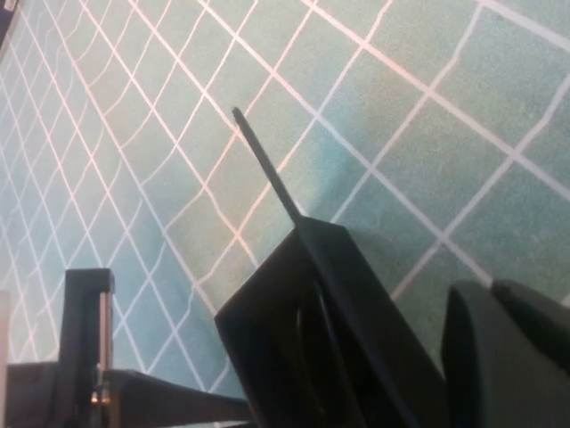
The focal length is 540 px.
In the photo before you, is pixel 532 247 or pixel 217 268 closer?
pixel 532 247

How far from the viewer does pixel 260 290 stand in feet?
0.804

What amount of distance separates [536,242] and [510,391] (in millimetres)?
156

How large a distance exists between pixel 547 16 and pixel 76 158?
0.432 meters

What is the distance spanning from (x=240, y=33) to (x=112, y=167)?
0.173 metres

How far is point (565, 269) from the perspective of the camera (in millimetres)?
203

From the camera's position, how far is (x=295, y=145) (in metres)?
0.318

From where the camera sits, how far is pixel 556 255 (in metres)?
0.207

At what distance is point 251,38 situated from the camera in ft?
1.212

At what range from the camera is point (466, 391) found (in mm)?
103

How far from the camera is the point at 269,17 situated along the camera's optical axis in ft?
1.183

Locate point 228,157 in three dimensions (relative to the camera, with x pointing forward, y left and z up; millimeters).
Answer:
(361, 37, 45)

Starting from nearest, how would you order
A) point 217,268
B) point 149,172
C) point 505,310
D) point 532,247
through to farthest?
point 505,310 → point 532,247 → point 217,268 → point 149,172

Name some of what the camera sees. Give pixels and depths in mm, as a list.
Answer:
- lid (303, 295): 233 mm

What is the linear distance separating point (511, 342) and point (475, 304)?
1.5cm

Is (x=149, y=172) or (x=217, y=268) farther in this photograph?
(x=149, y=172)

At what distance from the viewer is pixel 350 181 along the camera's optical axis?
0.283 metres

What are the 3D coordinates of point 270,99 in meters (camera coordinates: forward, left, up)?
(0.343, 0.008, 0.080)
